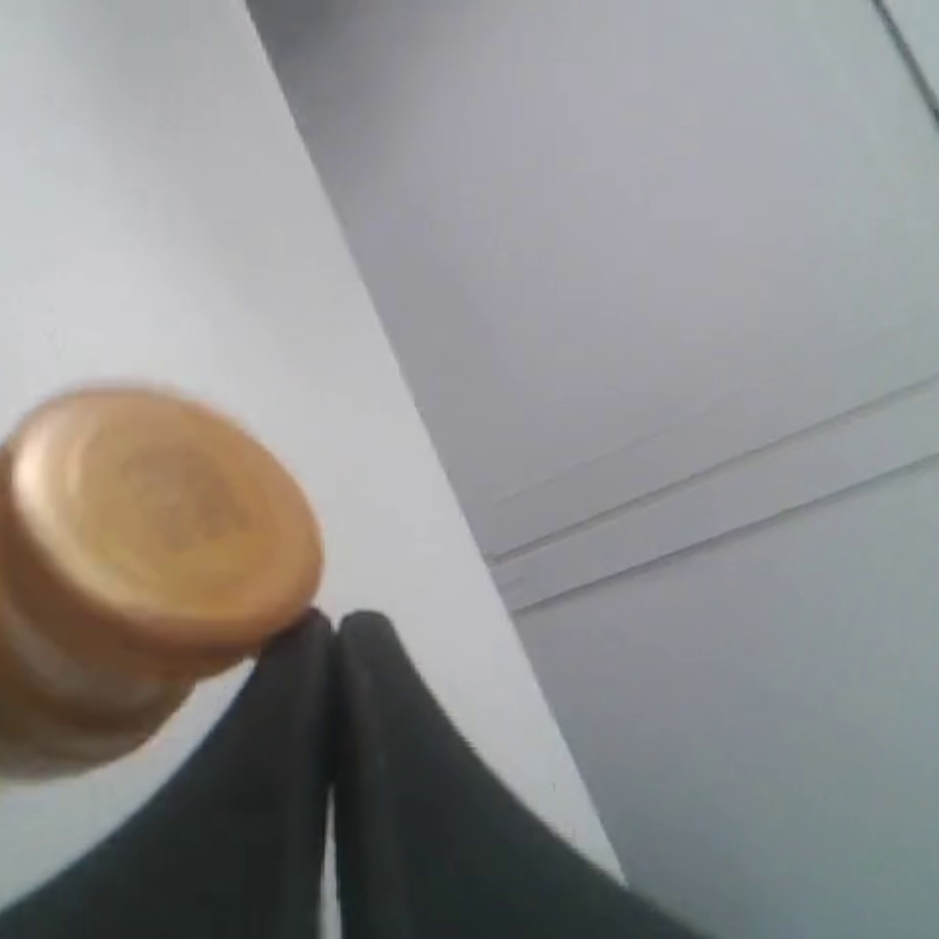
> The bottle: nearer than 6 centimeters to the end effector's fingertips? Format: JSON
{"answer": true}
